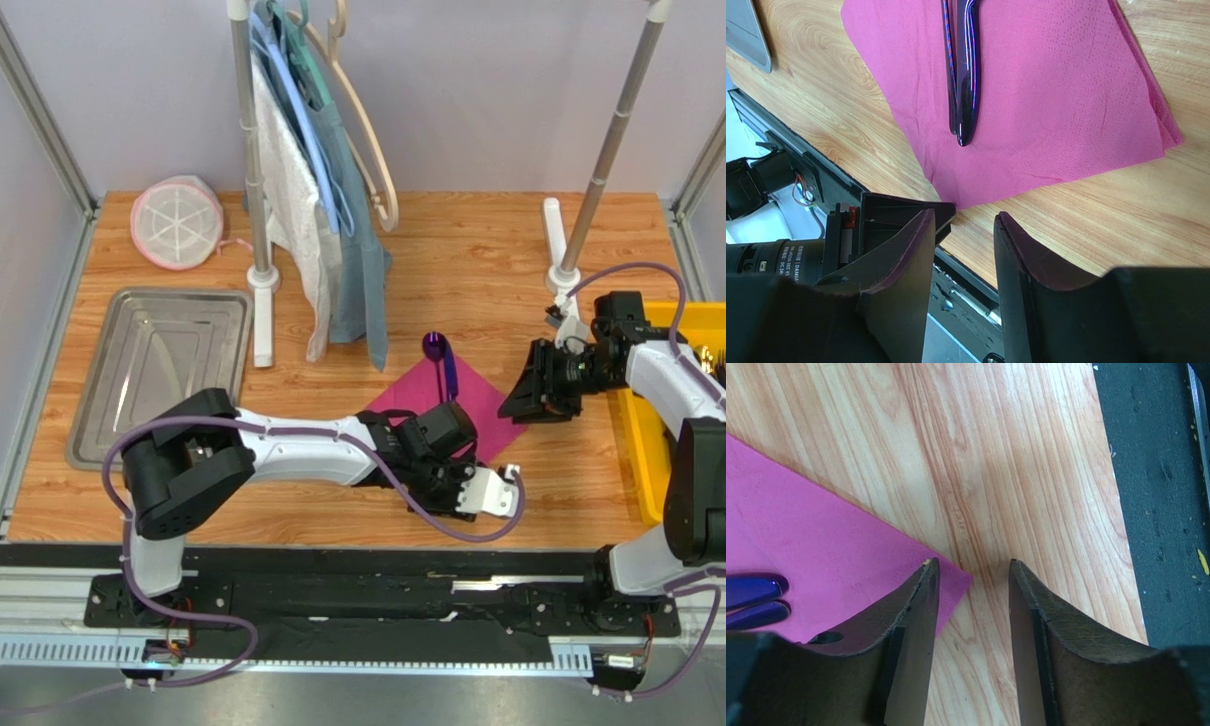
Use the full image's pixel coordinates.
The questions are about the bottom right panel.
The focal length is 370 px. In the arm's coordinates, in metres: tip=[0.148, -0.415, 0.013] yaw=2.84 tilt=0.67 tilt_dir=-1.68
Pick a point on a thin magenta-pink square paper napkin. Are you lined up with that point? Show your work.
Thin magenta-pink square paper napkin: pixel (736, 522)
Where the gripper would land, going straight down: (975, 567)
Offset right in the image ≈ -0.106 m
Offset up in the image ≈ 0.016 m
Image right, in the arm's axes = (cos(yaw), sin(yaw)) = (cos(2.84), sin(2.84)) = (-0.955, 0.297)
Image up, in the arm's axes = (-sin(yaw), cos(yaw)) = (-0.297, -0.955)
Move = offset right × image right + offset up × image up = -0.106 × (-0.955, 0.297) + 0.016 × (-0.297, -0.955) = (0.096, -0.047) m
Target = tip + move = (0.148, -0.415) + (0.096, -0.047) = (0.244, -0.462) m
Length of the move = √(0.096² + (-0.047)²) = 0.107 m
Lined up (within 0.02 m)? 0.107 ≥ 0.02, so no
